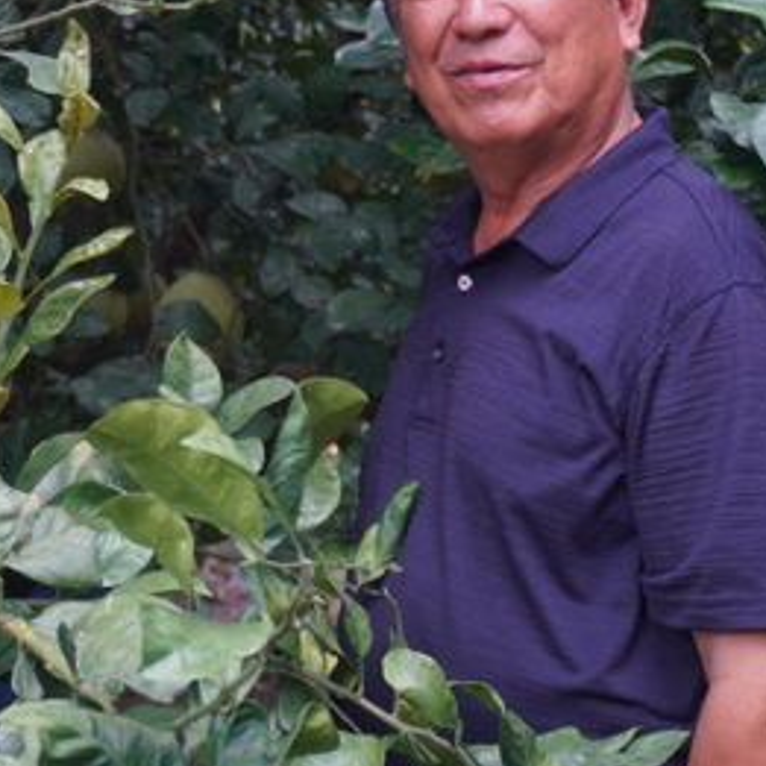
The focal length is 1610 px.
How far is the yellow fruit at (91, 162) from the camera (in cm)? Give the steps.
Edge pixels: (96, 127), (79, 178)
True size ≈ 7.5 cm
Apparent size = √((96 − 79)² + (178 − 127)²) = 54 px
Depth = focal length × true size / apparent size = 1610 × 7.5 / 54 = 223.6 cm
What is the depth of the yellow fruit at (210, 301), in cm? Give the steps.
Edge pixels: (164, 290), (243, 328)
True size ≈ 12.2 cm
Apparent size = √((243 − 164)² + (328 − 290)²) = 88 px
Depth = focal length × true size / apparent size = 1610 × 12.2 / 88 = 223.2 cm
